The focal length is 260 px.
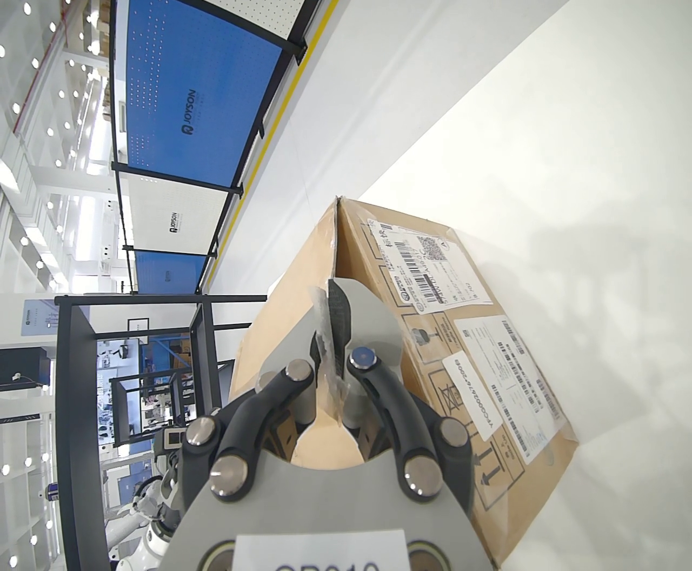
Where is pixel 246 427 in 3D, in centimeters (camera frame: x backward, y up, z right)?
(-6.4, -3.5, -2.2)

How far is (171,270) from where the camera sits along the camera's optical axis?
10.812 feet

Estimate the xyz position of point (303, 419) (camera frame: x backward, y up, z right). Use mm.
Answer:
(-82, -42, -11)

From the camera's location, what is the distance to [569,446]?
0.607ft

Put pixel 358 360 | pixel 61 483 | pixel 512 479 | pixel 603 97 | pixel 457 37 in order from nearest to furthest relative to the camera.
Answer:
pixel 358 360 < pixel 512 479 < pixel 603 97 < pixel 61 483 < pixel 457 37

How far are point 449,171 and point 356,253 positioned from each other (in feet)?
0.649

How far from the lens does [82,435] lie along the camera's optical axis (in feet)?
2.057

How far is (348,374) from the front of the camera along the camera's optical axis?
0.277ft

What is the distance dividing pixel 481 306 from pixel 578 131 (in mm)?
166

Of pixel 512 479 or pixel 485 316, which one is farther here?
pixel 485 316

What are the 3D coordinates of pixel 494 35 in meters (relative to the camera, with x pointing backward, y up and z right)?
(-0.780, 0.833, 0.530)

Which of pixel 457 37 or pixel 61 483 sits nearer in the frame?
pixel 61 483

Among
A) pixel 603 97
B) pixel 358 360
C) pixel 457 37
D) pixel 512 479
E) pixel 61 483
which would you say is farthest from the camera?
pixel 457 37

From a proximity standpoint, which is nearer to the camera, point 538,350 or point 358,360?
point 358,360

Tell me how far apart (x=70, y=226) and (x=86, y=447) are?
4778mm

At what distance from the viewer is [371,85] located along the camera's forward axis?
4.096 feet

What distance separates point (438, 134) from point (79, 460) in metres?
0.978

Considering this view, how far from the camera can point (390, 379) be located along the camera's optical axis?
7.6 centimetres

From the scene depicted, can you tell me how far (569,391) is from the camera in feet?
0.685

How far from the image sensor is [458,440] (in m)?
0.064

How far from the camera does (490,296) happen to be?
23.8 centimetres

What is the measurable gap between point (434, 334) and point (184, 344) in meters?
3.779

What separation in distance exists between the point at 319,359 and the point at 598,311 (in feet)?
0.768
